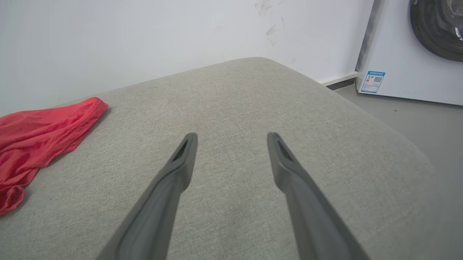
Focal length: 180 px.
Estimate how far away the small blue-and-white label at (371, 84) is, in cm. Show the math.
Physical span: about 9.6 cm
Edges: (368, 92), (377, 72)
Span in pixels = sqrt((377 - 368)^2 + (92 - 72)^2) = 22 px
Depth = focal length * physical span / span in pixels = 180 * 9.6 / 22 = 78.5 cm
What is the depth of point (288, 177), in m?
0.08
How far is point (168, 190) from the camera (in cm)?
7.2
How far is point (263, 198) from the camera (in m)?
0.19
